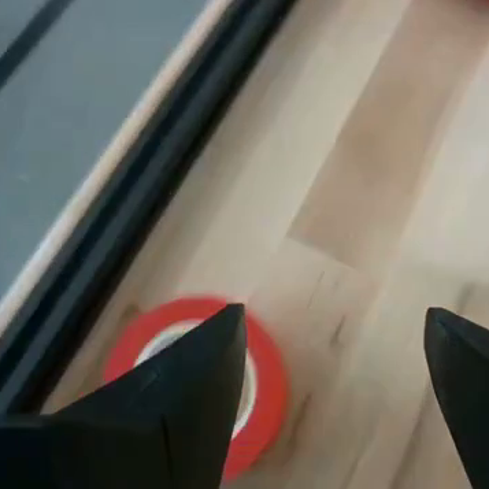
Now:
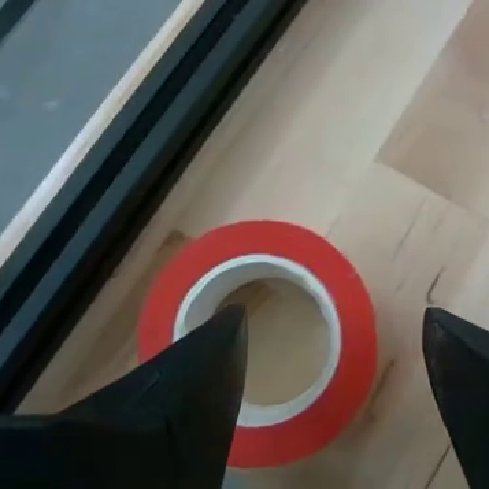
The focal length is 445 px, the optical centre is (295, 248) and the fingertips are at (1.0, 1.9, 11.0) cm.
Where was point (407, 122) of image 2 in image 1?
[310, 202]
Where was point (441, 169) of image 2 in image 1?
[339, 238]
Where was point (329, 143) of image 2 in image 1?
[249, 224]
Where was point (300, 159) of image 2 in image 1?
[227, 239]
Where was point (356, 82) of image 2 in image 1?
[270, 171]
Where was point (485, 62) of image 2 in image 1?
[371, 144]
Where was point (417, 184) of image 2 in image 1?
[319, 252]
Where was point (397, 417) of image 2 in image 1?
[314, 444]
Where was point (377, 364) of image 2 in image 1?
[289, 403]
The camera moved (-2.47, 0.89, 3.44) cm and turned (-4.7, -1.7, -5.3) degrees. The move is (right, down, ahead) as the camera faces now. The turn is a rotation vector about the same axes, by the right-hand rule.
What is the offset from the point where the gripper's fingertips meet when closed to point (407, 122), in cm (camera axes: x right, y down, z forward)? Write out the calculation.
Match in image 1: (310, 202)
Lens distortion: small
With the camera's turn undone = (310, 202) rotated by (4.7, 1.7, 5.3) degrees = (329, 167)
Shift in x = 329 - 407 = -78 px
Pixels from centre = 329 - 295 = 34 px
Depth = (focal length × move right - pixels from centre × move ahead) / shift = (445 × (-2.47) - 34 × 3.44) / (-78) = (-1099.15 - 116.96) / (-78) = -1216.11 / (-78) = 15.6 cm
Right of the camera = (x - centre x) × depth / focal length = (407 - 295) × 15.6 / 445 = 3.9 cm
Down from the camera = (y - centre y) × depth / focal length = (122 - 248) × 15.6 / 445 = -4.4 cm
Offset = (right, down, depth) - fingertips = (3.9, -4.4, 15.6) - (1.0, 1.9, 11.0) = (2.9, -6.3, 4.6) cm
Between the fingers? no
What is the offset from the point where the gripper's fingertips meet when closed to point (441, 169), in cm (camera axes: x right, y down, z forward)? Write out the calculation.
Match in image 1: (339, 238)
Lens distortion: small
With the camera's turn undone = (339, 238) rotated by (4.7, 1.7, 5.3) degrees = (355, 206)
Shift in x = 355 - 441 = -86 px
Pixels from centre = 355 - 295 = 60 px
Depth = (focal length × move right - pixels from centre × move ahead) / shift = (445 × (-2.47) - 60 × 3.44) / (-86) = (-1099.15 - 206.4) / (-86) = -1305.55 / (-86) = 15.2 cm
Right of the camera = (x - centre x) × depth / focal length = (441 - 295) × 15.2 / 445 = 5.0 cm
Down from the camera = (y - centre y) × depth / focal length = (169 - 248) × 15.2 / 445 = -2.7 cm
Offset = (right, down, depth) - fingertips = (5.0, -2.7, 15.2) - (1.0, 1.9, 11.0) = (4.0, -4.6, 4.2) cm
Between the fingers? no
